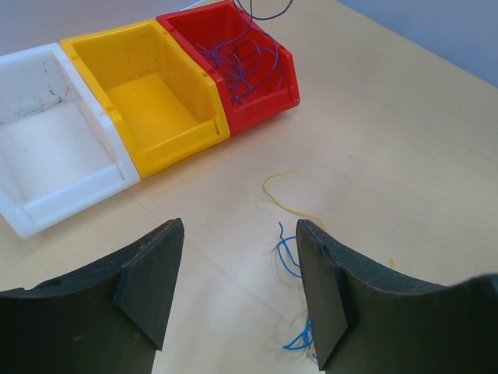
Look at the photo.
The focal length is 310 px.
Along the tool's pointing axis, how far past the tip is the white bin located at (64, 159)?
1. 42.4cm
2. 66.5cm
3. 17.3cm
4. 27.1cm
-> 3
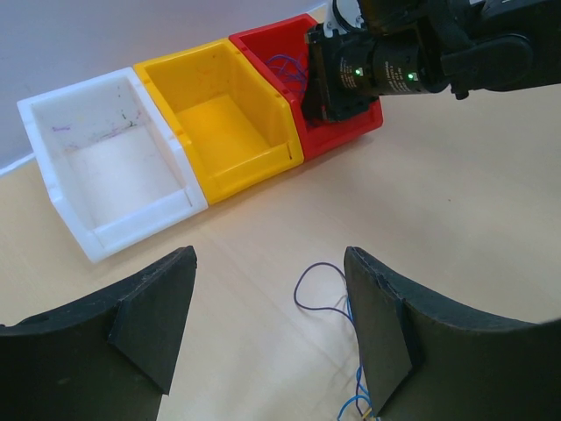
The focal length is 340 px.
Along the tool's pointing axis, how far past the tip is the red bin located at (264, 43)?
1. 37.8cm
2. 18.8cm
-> 1
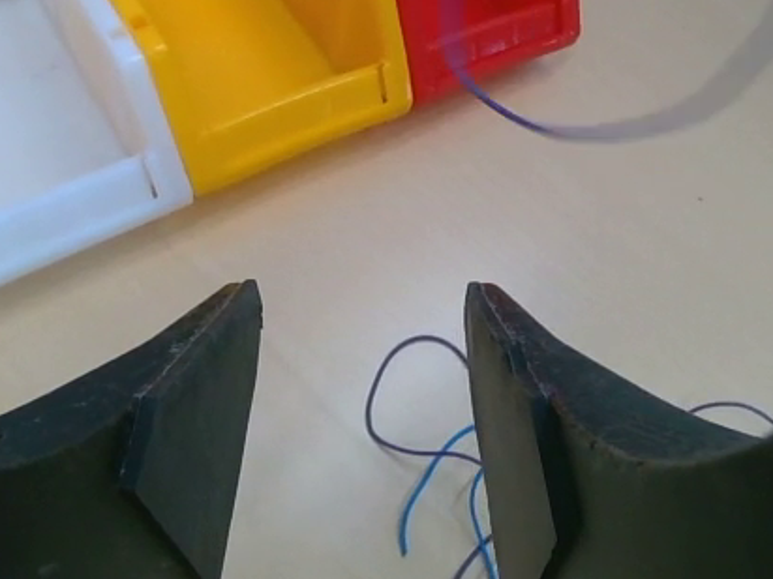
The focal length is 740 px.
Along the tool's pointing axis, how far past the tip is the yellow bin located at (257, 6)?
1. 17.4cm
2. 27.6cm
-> 2
